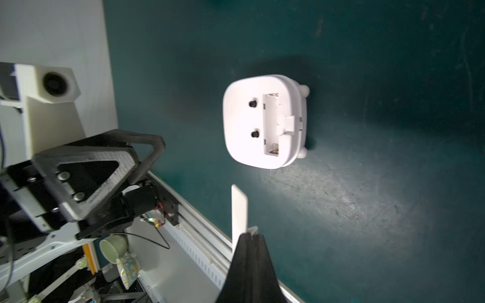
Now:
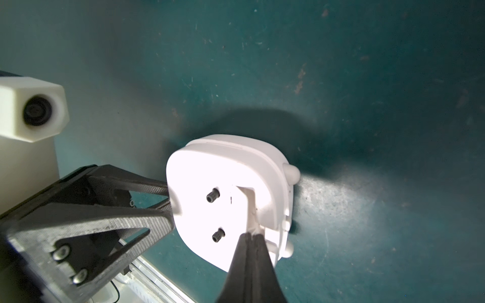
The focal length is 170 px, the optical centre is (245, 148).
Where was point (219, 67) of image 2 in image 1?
[266, 31]
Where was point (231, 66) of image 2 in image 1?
[274, 28]
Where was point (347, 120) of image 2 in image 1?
[353, 46]
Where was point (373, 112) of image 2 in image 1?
[370, 37]
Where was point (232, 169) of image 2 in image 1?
[273, 78]
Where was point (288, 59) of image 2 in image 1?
[312, 15]
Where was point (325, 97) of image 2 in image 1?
[337, 34]
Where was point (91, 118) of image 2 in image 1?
[169, 91]
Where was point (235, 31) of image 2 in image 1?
[278, 5]
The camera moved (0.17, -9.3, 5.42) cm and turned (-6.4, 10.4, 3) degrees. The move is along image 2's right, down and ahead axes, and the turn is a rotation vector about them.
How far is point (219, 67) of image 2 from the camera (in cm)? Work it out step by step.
Same point in image 1: (266, 31)
Lens distortion: small, but non-square pixels can throw off triangulation
Depth by eye ≈ 13.3 cm
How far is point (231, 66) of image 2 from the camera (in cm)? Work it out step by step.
Same point in image 1: (274, 28)
Lens distortion: small, but non-square pixels can throw off triangulation
Depth by eye ≈ 12.9 cm
